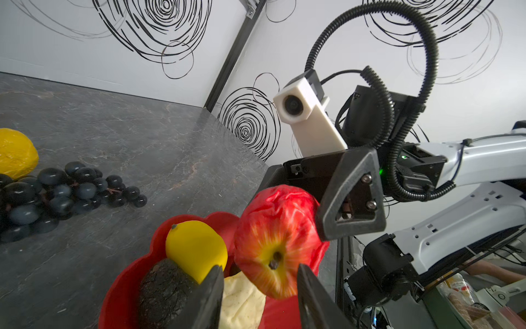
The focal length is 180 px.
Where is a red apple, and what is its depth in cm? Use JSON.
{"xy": [276, 239], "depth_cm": 11.2}
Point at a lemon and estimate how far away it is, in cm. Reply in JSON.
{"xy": [196, 247], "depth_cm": 20.9}
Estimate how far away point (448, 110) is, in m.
0.55
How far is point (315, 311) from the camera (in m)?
0.07
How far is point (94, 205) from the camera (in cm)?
23.7
